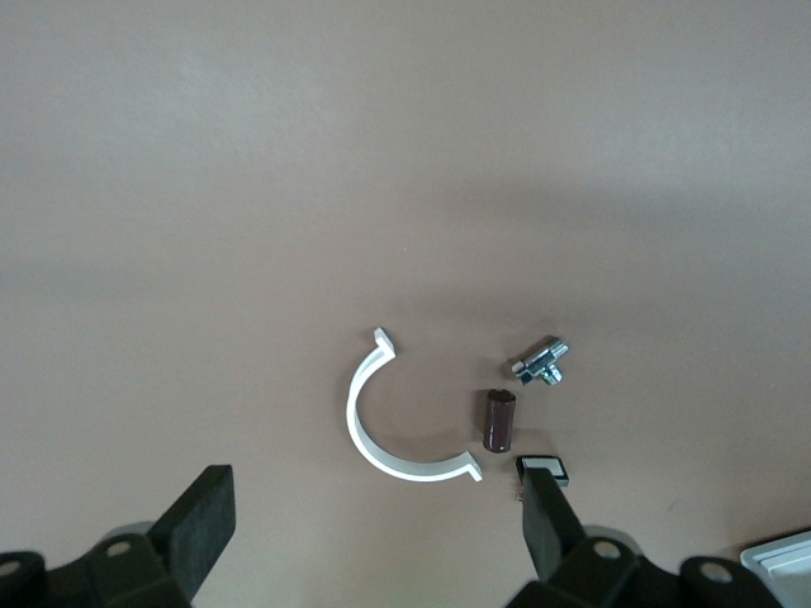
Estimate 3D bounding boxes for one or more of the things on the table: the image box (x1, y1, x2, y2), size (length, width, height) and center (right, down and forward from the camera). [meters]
white curved plastic part: [346, 328, 483, 483], [0.196, 0.100, 0.022], [-0.012, 0.127, 0.518] m
silver metal connector: [512, 337, 569, 385], [0.049, 0.047, 0.018], [0.136, 0.058, 0.501] m
dark brown cylinder: [483, 389, 516, 453], [0.062, 0.029, 0.025], [0.097, 0.122, 0.517] m

